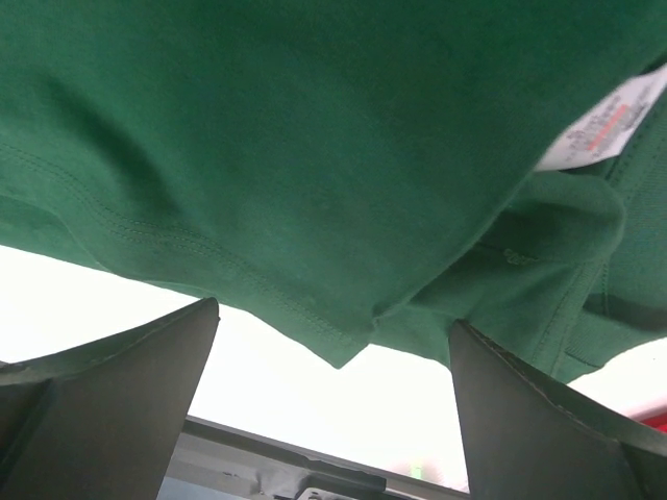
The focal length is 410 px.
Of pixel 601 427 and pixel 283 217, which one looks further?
pixel 283 217

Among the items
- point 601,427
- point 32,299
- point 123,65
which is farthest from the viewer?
point 32,299

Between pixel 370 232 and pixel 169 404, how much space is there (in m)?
0.072

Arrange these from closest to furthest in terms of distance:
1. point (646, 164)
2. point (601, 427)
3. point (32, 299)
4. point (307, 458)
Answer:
point (601, 427), point (646, 164), point (32, 299), point (307, 458)

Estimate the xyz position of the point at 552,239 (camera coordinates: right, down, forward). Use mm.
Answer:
(56, -5, 112)

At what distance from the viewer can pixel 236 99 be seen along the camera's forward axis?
92mm

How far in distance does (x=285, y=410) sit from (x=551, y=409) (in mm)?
224

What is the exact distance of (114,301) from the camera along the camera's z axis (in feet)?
0.680

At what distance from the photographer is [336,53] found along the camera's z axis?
3.26 inches

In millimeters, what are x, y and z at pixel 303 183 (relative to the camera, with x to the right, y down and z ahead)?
(-11, -19, 104)

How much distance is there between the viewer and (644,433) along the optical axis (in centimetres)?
6.5

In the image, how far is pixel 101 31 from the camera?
84 millimetres

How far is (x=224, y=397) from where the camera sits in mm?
267

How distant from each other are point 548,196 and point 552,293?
0.102 ft

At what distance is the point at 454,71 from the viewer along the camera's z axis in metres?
0.085

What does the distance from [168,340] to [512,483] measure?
0.092m

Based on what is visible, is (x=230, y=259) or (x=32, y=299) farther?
(x=32, y=299)

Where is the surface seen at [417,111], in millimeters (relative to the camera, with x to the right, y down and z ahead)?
(16, -33, 91)

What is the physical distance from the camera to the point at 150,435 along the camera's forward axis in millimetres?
98

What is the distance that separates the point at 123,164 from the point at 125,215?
15 millimetres

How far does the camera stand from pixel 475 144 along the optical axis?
0.095 meters

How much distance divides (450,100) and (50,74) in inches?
3.72
